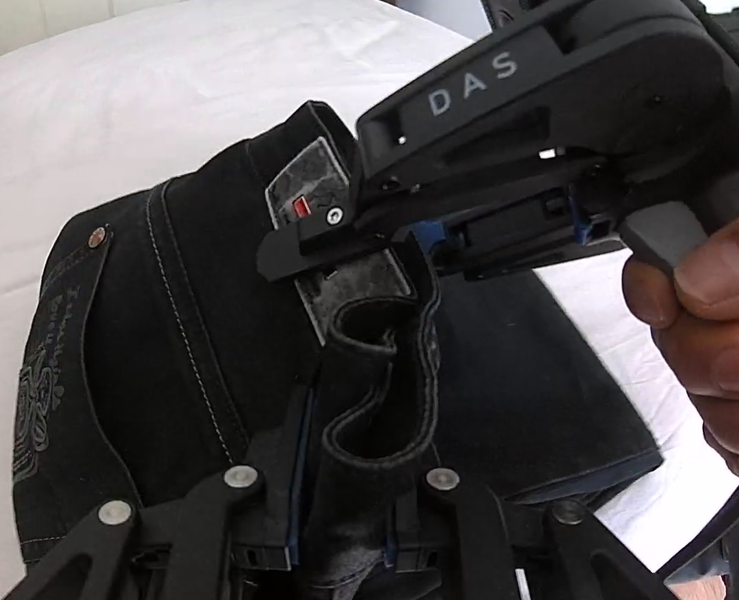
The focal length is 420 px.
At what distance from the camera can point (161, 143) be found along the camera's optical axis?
1.318 ft

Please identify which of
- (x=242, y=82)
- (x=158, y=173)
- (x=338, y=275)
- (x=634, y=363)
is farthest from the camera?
(x=242, y=82)

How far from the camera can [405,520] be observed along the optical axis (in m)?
0.069

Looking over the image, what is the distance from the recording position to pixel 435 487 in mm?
75

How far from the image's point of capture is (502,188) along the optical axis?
10.0cm

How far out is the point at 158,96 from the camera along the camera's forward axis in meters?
0.492

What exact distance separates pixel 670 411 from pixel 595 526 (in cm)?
23.6

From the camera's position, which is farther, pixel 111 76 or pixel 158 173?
pixel 111 76

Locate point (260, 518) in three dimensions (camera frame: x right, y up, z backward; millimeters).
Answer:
(-19, -40, -67)

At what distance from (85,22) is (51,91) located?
76.64 inches

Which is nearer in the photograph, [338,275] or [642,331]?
[338,275]

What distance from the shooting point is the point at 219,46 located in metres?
0.653

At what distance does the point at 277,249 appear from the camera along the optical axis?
13.6 cm

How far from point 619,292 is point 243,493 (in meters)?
0.321

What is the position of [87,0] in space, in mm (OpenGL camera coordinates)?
(-1586, 1715, -1520)

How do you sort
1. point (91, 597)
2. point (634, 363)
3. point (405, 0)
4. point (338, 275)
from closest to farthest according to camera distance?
point (91, 597) < point (338, 275) < point (634, 363) < point (405, 0)

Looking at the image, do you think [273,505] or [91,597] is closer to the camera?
[91,597]

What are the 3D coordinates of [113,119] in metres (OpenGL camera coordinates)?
(-0.341, 0.242, -0.448)

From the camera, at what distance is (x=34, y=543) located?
112 millimetres

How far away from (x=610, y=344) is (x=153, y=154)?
1.512 feet

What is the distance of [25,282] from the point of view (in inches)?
10.11

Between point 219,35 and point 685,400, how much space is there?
3.093ft

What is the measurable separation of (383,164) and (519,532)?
0.269ft
